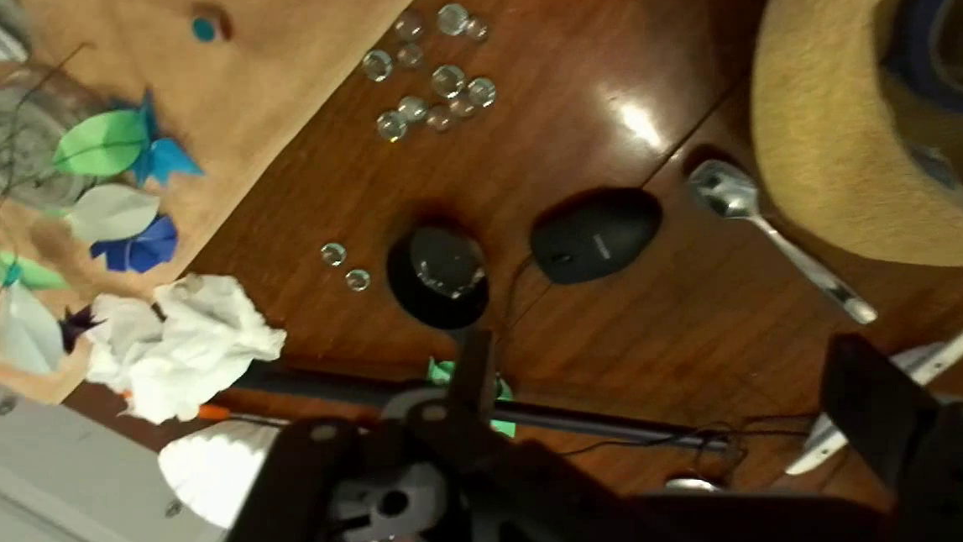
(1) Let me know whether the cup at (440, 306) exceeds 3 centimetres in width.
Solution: yes
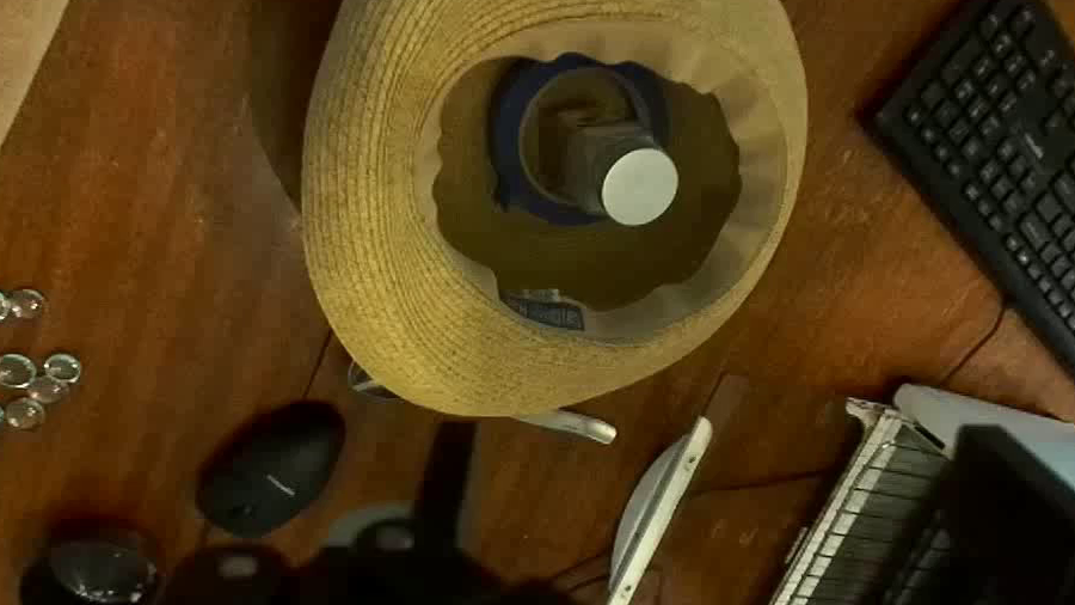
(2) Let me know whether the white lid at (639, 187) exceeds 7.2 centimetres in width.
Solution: no
